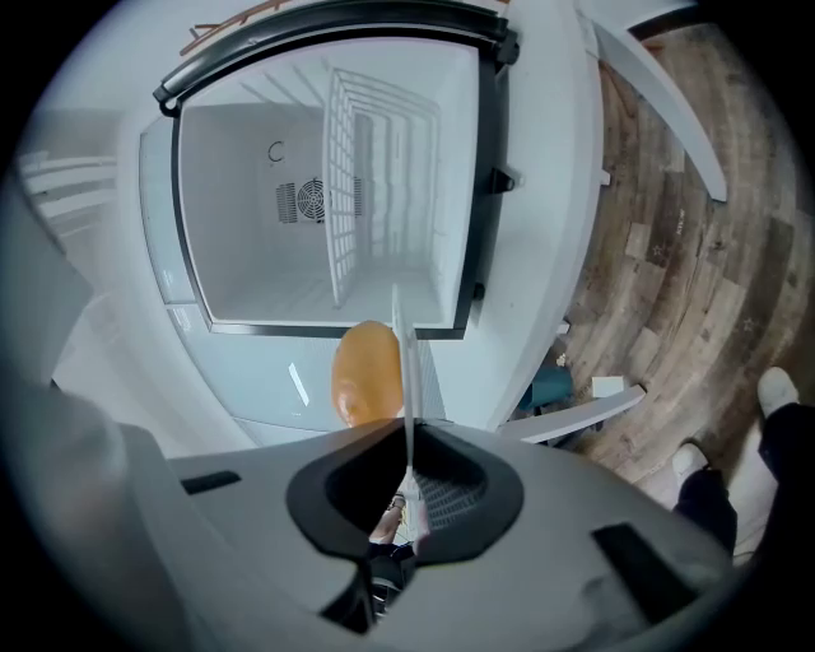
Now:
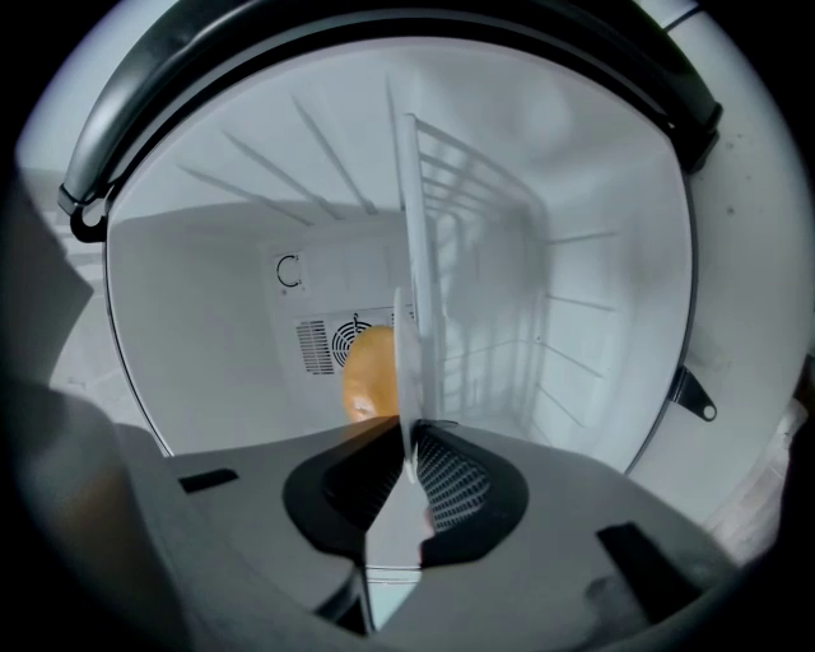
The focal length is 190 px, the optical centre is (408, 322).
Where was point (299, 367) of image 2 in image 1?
[275, 217]
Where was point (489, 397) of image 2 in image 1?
[406, 250]
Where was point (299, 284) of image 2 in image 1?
[282, 159]
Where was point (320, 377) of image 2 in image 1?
[287, 225]
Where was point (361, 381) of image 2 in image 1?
moved
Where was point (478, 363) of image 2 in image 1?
[397, 219]
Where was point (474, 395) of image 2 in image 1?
[394, 245]
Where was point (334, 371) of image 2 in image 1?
[297, 220]
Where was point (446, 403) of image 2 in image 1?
[373, 249]
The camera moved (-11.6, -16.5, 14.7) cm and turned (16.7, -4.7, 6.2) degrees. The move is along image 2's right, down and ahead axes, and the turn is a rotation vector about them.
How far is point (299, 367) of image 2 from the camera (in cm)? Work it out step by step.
Match in image 1: (275, 217)
Lens distortion: too large to triangulate
Depth by eye ~ 28.2 cm
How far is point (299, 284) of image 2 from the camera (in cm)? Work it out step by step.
Match in image 1: (282, 159)
Lens distortion: too large to triangulate
Depth by eye ~ 25.0 cm
